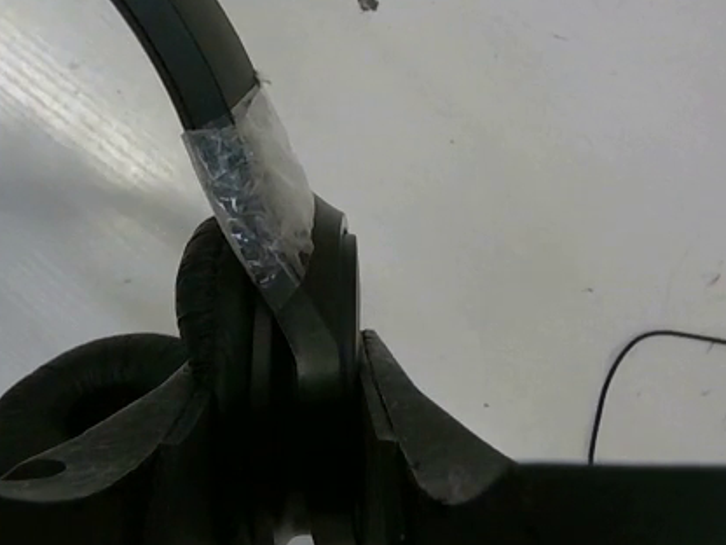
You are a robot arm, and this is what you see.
Operator: Judging from the image, how far is the spot at (x=604, y=400) from the spot at (x=63, y=233)?
A) 300 mm
B) 167 mm
Robot: A
Operator: Please tell me whether the spot at (x=604, y=400) or the spot at (x=63, y=233) is farther from the camera.
A) the spot at (x=604, y=400)
B) the spot at (x=63, y=233)
Robot: A
Operator: Straight-line distance, the spot at (x=655, y=364) to the spot at (x=313, y=257)?
A) 1482 mm
B) 335 mm
C) 159 mm
D) 705 mm
Robot: B
Operator: So how far away from us is the spot at (x=655, y=364) in this picture?
A) 398 mm
B) 198 mm
Robot: A
Operator: Tell me the distance from the viewpoint to the spot at (x=395, y=482).
A) 72 mm
B) 110 mm
Robot: A
Operator: Determine whether the spot at (x=313, y=257) or the spot at (x=41, y=236) is closer to the camera.
A) the spot at (x=41, y=236)
B) the spot at (x=313, y=257)
Robot: B
